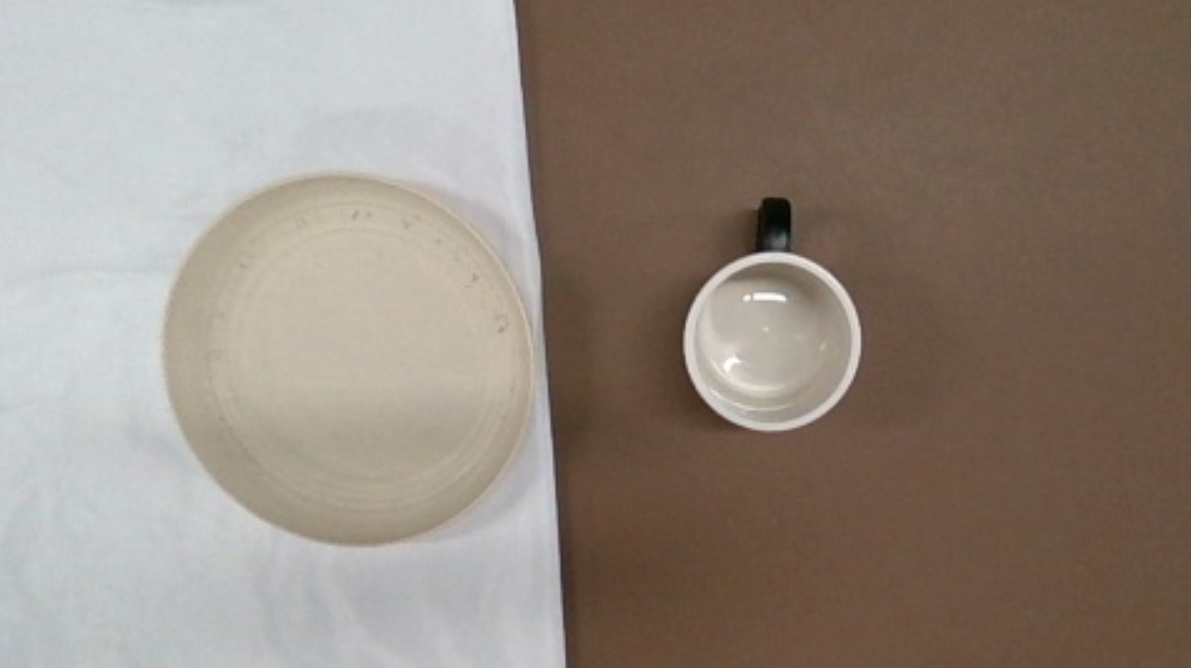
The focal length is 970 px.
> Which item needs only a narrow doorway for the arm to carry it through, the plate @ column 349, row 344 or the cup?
the cup
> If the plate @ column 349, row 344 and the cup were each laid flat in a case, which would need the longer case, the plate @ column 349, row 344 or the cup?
the plate
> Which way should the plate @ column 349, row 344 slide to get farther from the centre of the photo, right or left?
left
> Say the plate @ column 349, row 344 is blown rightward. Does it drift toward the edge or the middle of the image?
the middle
